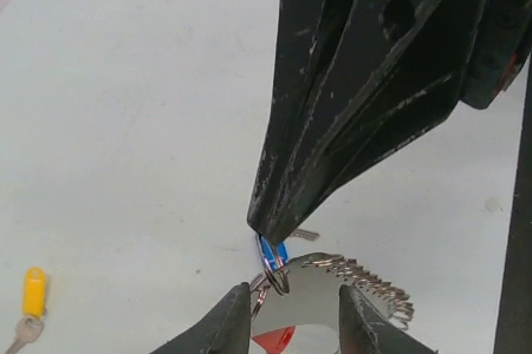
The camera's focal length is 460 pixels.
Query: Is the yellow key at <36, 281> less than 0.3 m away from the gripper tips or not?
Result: No.
